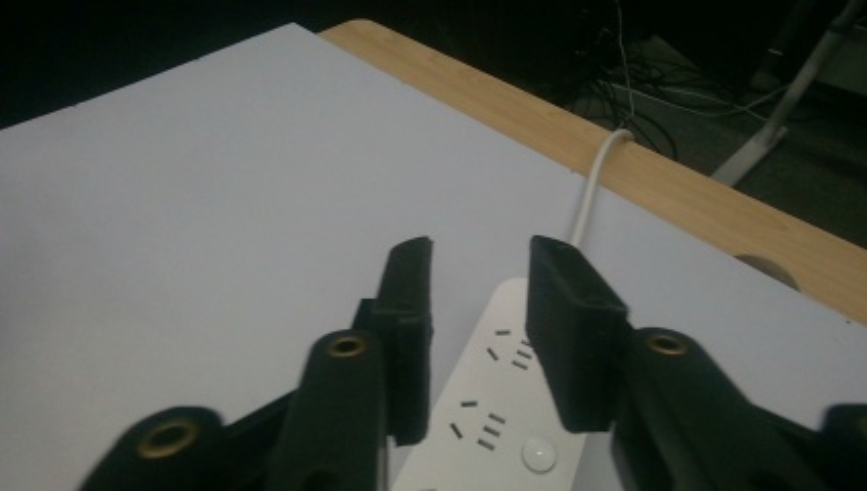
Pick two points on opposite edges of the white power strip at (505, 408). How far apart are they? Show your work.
Physical size ≈ 6.4 cm
Edges: (450, 380), (581, 448)
Size in the image = √((581 - 450)² + (448 - 380)²) = 148 px
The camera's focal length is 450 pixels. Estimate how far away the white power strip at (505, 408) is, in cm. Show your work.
Distance from the camera = focal length · physical size / size in the image = 450 · 6.4 / 148 = 19.5 cm
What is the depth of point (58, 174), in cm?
35.7
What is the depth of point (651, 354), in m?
0.065
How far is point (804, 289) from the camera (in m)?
0.301
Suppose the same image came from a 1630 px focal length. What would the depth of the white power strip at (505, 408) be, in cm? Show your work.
Distance from the camera = focal length · physical size / size in the image = 1630 · 6.4 / 148 = 70.5 cm
